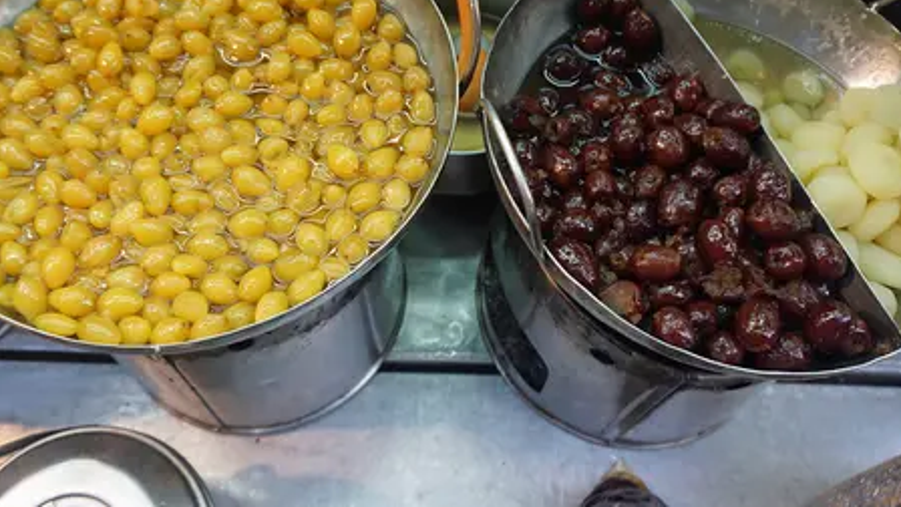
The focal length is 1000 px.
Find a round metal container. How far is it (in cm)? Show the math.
Pixel: (590, 361)
Edges: (477, 286), (702, 435)
Apparent span = sqrt((702 - 477)^2 + (435 - 286)^2) = 270 px
Real span ≈ 18.8 cm
Distance from the camera = focal length * real span / apparent span = 1000 * 18.8 / 270 = 69.6 cm
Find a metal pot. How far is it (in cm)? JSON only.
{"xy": [765, 15], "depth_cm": 75.1}
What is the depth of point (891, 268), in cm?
63.5
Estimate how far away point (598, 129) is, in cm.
68.8
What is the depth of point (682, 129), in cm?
65.6
